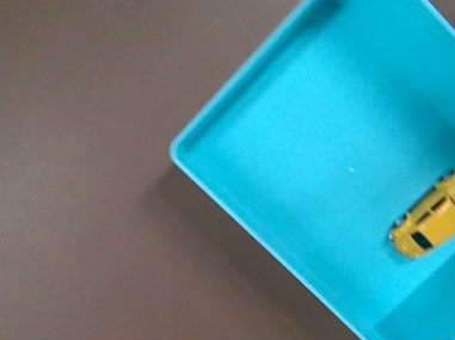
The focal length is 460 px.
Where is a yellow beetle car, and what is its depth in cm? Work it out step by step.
Pixel: (446, 208)
Edge pixels: (421, 199), (454, 234)
Size in the image = sqrt((454 - 421)**2 + (234 - 199)**2) = 48 px
Physical size ~ 4.8 cm
Depth = focal length * physical size / size in the image = 460 * 4.8 / 48 = 46.0 cm
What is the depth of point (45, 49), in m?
0.484
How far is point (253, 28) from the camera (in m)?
0.480
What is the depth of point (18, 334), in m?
0.537
